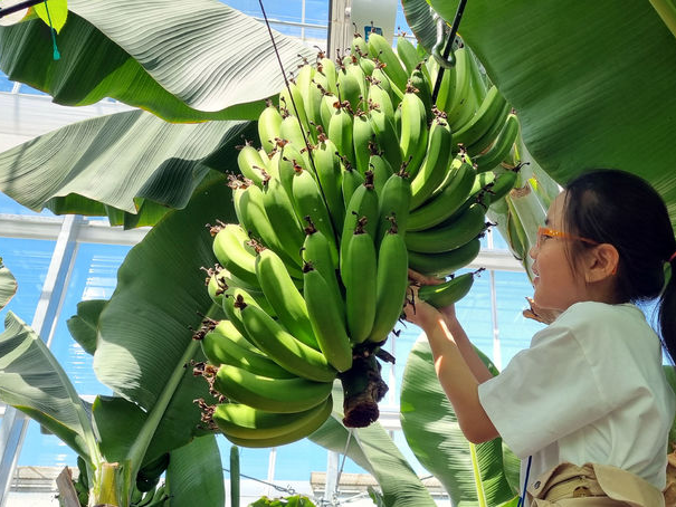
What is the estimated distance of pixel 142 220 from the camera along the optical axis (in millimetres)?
2479

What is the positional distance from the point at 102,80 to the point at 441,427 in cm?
172

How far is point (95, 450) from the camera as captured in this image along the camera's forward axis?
207cm

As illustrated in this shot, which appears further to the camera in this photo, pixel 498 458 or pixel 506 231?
pixel 498 458

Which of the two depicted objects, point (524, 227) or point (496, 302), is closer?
point (524, 227)

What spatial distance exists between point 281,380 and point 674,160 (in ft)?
3.42

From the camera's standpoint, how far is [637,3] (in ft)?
4.72

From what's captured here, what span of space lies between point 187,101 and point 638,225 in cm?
118

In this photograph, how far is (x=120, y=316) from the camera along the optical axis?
2.02 metres

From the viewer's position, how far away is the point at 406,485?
2747 millimetres

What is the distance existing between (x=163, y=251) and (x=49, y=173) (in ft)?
2.09

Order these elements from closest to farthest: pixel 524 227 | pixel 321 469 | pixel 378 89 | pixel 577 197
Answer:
1. pixel 577 197
2. pixel 378 89
3. pixel 524 227
4. pixel 321 469

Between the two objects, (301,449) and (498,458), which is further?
(301,449)

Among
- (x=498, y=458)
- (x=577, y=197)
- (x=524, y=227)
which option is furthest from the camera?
(x=498, y=458)

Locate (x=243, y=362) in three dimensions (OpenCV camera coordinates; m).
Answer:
(-0.17, 0.19, 1.20)

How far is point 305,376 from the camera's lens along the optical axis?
1130 mm

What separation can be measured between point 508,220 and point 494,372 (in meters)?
0.56

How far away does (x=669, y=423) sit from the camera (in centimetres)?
91

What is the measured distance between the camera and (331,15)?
3.69 metres

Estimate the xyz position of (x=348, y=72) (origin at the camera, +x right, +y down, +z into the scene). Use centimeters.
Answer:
(2, -40, 151)

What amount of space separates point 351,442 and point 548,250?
193 cm

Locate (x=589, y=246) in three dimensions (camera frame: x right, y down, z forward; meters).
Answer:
(0.41, -0.01, 1.10)

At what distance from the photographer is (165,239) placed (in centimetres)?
207
